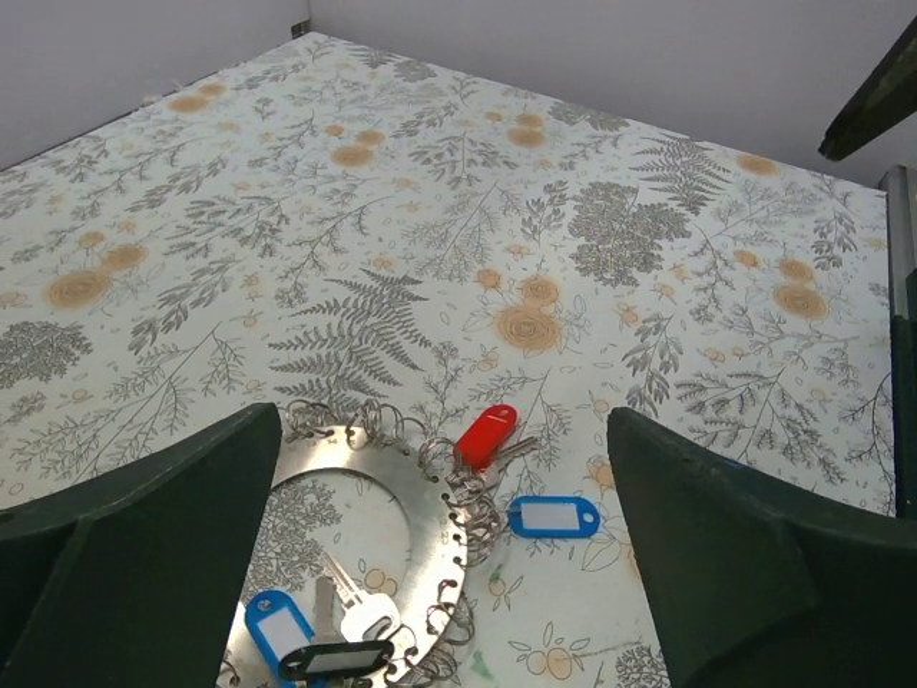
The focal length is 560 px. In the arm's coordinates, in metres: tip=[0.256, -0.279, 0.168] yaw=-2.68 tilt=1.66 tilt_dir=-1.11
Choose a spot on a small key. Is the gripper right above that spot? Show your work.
Small key: pixel (370, 615)
Spot straight below the gripper: (423, 619)
Error right in the picture ≈ -0.024 m
Error up in the picture ≈ 0.002 m
Picture right, in the arm's axes = (cos(yaw), sin(yaw)) = (cos(-2.68), sin(-2.68)) = (-0.895, -0.445)
Picture up, in the arm's axes = (-sin(yaw), cos(yaw)) = (0.445, -0.895)
Move = error right × picture right + error up × picture up = -0.024 × (-0.895, -0.445) + 0.002 × (0.445, -0.895) = (0.022, 0.009) m
Target = tip + move = (0.256, -0.279) + (0.022, 0.009) = (0.278, -0.270) m
Distance to move = √(0.022² + 0.009²) = 0.024 m
Lined up (within 0.02 m)? 0.024 ≥ 0.02, so no
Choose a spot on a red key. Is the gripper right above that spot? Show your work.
Red key: pixel (479, 445)
Spot straight below the gripper: (423, 619)
Error right in the picture ≈ 0.028 m
Error up in the picture ≈ 0.091 m
Picture right, in the arm's axes = (cos(yaw), sin(yaw)) = (cos(-2.68), sin(-2.68)) = (-0.895, -0.445)
Picture up, in the arm's axes = (-sin(yaw), cos(yaw)) = (0.445, -0.895)
Move = error right × picture right + error up × picture up = 0.028 × (-0.895, -0.445) + 0.091 × (0.445, -0.895) = (0.015, -0.094) m
Target = tip + move = (0.256, -0.279) + (0.015, -0.094) = (0.271, -0.373) m
Distance to move = √(0.015² + (-0.094)²) = 0.095 m
Lined up (within 0.02 m)? 0.095 ≥ 0.02, so no
